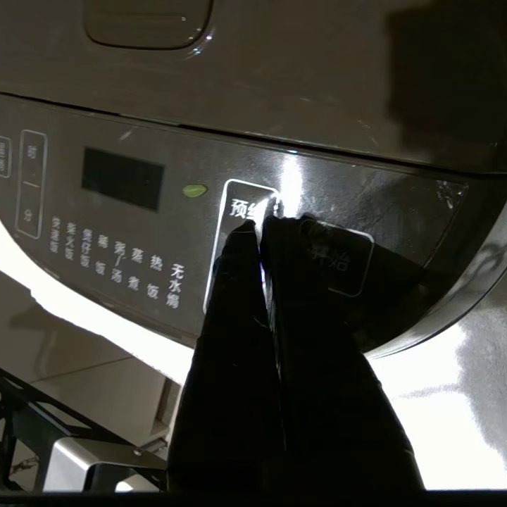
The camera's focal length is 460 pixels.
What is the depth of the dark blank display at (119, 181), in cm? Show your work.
Physical size ≈ 1.6 cm
Edges: (116, 198), (126, 157)
Size in the image = √((126 − 116)² + (198 − 157)²) = 42 px
Depth = focal length × physical size ÷ size in the image = 460 × 1.6 ÷ 42 = 17.5 cm
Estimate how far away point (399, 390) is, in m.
0.289
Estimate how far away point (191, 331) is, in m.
0.156
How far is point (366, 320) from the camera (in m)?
0.122
